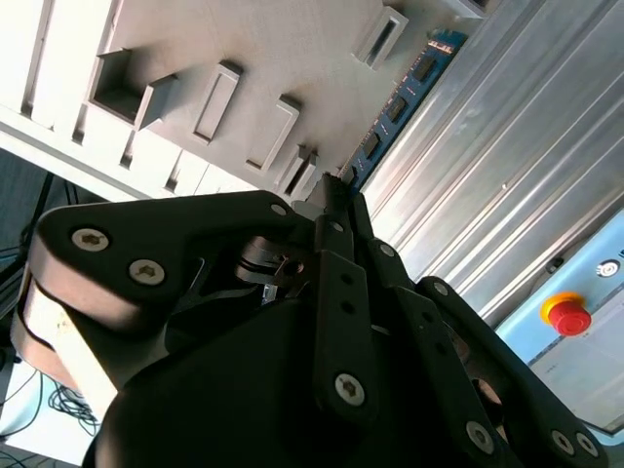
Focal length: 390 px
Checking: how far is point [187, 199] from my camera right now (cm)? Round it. 10 centimeters
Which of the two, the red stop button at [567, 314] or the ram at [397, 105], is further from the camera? the red stop button
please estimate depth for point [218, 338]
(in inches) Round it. 3 inches
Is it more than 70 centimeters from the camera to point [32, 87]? no
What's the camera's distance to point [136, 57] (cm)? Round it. 27 centimeters
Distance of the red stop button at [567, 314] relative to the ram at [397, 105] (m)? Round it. 0.26 meters
